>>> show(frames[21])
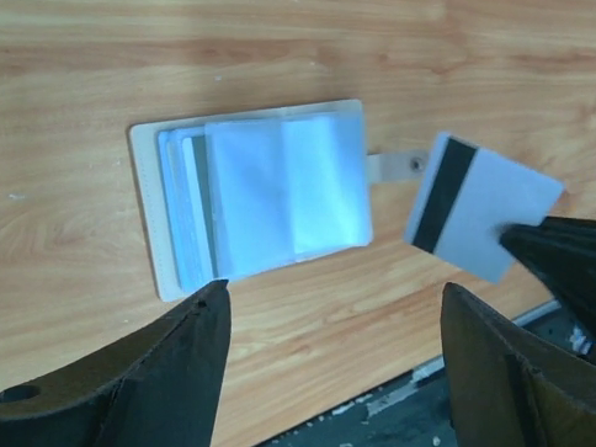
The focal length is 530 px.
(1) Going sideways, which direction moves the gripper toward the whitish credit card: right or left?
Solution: right
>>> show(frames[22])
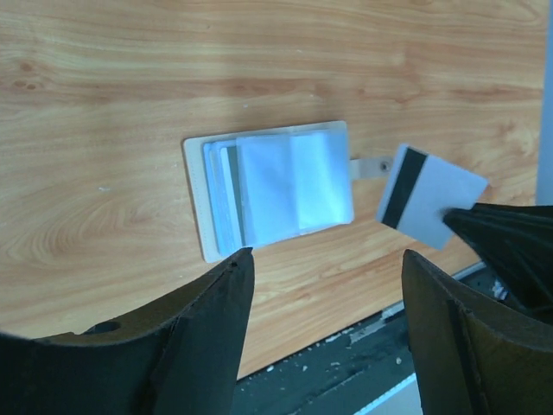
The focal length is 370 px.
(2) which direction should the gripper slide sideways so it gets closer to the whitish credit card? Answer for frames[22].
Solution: right
